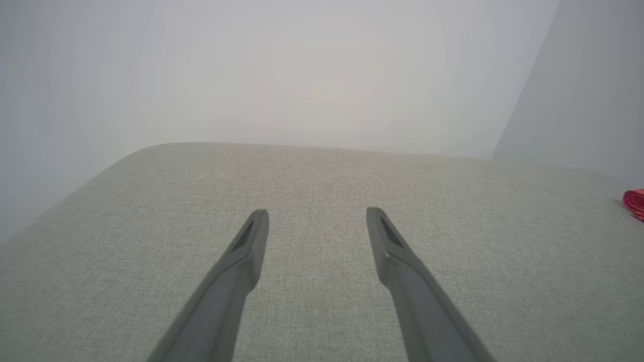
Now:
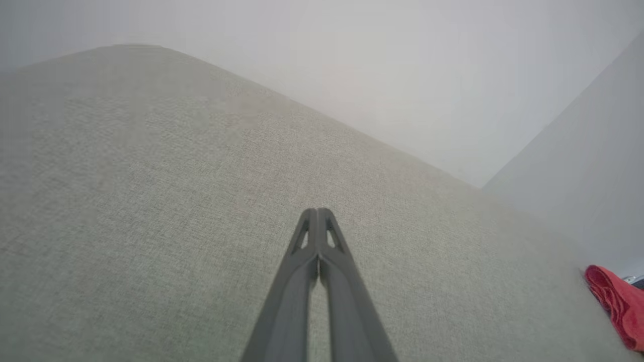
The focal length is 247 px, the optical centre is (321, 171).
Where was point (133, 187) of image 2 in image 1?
[163, 267]
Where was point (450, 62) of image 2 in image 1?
[410, 58]
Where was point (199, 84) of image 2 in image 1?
[199, 163]
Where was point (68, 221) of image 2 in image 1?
[121, 310]
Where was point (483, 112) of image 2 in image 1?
[463, 87]
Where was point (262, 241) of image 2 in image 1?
[279, 277]
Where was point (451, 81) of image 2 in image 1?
[419, 73]
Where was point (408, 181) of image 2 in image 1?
[404, 179]
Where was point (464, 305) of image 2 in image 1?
[488, 276]
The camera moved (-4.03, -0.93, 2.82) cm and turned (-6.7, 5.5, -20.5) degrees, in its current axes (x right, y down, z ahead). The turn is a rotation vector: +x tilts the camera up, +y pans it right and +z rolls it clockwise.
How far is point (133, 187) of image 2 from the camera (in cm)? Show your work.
Same point in image 1: (163, 267)
Lens distortion: small
Corrected for the turn = (163, 267) rotated by (6.7, -5.5, 20.5) degrees = (112, 174)
Parallax in x = 112 - 133 = -21 px
Pixels from centre = 112 - 321 = -209 px
Depth = (focal length * move right - pixels from centre * move ahead) / parallax = (247 * (-4.03) - (-209) * 2.82) / (-21) = (-995.41 - (-589.38)) / (-21) = -406.03 / (-21) = 19.3 cm
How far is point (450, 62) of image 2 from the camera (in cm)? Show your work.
Same point in image 1: (410, 58)
Lens distortion: small
Corrected for the turn = (410, 58) rotated by (6.7, -5.5, 20.5) degrees = (428, 63)
Parallax in x = 428 - 450 = -22 px
Pixels from centre = 428 - 321 = 107 px
Depth = (focal length * move right - pixels from centre * move ahead) / parallax = (247 * (-4.03) - 107 * 2.82) / (-22) = (-995.41 - 301.74) / (-22) = -1297.15 / (-22) = 59.0 cm
